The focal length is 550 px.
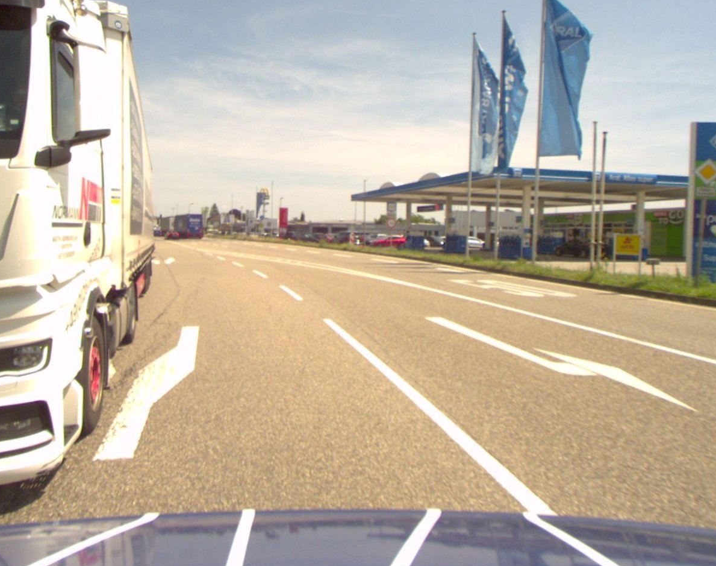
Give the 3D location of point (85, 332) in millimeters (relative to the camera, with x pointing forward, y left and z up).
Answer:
(3831, 2044, -383)

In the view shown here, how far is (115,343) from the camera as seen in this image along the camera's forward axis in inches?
222

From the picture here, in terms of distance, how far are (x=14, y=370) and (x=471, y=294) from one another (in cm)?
1247

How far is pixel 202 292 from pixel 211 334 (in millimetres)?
6210

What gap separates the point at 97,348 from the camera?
4.58 meters

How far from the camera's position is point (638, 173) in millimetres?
37921

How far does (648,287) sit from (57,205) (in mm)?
13895

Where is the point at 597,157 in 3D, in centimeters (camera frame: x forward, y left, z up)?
(1795, -692, 381)

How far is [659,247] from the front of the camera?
1987 inches

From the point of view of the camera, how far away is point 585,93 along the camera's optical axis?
19.7m

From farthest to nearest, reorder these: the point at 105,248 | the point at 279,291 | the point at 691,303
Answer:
the point at 279,291 → the point at 691,303 → the point at 105,248

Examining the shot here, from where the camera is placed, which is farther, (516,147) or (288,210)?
(288,210)

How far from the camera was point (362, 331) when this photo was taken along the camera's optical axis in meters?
9.30

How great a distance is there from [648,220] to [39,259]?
180 ft

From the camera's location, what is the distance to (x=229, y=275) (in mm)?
19540

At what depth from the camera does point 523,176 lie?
3536 centimetres

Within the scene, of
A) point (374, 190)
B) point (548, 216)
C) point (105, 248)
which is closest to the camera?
point (105, 248)

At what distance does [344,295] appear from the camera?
1408cm

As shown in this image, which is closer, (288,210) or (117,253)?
(117,253)

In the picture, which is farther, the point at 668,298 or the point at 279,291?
the point at 279,291

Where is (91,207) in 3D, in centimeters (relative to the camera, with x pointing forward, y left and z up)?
(433, 229, 63)

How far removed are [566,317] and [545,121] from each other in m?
11.3

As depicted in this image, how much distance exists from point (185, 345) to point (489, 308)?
21.4ft
